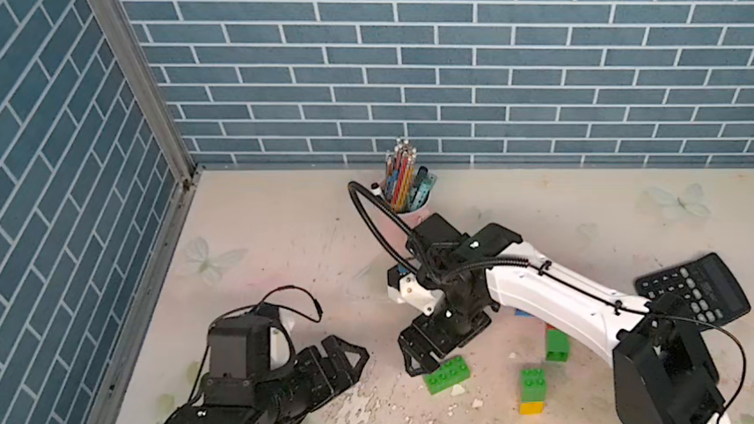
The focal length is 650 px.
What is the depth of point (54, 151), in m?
0.88
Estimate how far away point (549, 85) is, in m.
1.13
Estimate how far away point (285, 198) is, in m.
1.19
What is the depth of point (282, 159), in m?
1.27
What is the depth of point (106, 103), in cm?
102.5
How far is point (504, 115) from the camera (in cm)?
117.7
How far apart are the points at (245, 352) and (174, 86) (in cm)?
65.6
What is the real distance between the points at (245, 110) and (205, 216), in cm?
20.5
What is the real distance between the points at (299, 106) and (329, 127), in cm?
6.7
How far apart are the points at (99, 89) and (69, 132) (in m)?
0.11
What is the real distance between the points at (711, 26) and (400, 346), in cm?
69.9
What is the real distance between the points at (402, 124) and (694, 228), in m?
0.56
